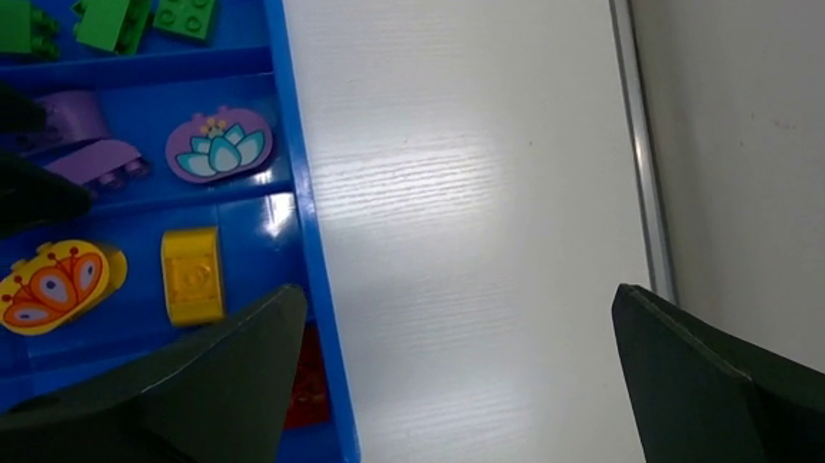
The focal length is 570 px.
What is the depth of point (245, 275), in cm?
37.6
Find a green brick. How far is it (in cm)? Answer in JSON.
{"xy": [186, 13], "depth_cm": 35.3}
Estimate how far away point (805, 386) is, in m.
0.078
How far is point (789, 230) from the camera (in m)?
0.372
